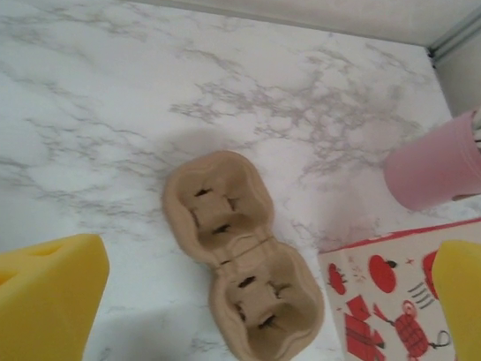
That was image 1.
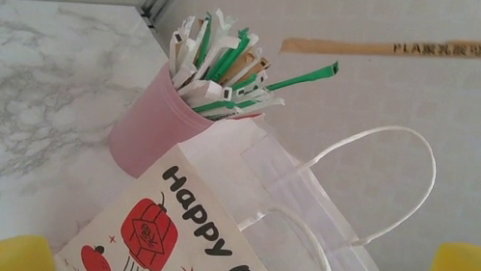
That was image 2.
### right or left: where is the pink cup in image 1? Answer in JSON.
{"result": "right"}

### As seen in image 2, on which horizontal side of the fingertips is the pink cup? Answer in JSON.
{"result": "left"}

